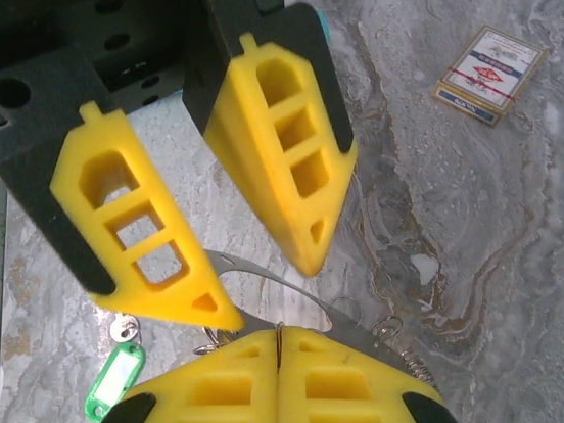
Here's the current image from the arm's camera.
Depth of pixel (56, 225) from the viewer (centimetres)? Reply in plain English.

Depth: 8 centimeters.

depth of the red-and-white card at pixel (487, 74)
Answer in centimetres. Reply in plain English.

Approximately 33 centimeters.

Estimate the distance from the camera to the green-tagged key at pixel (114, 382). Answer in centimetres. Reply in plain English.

Looks like 25 centimeters.

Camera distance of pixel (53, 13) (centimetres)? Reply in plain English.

I'd estimate 8 centimeters.

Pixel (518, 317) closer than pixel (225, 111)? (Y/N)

N

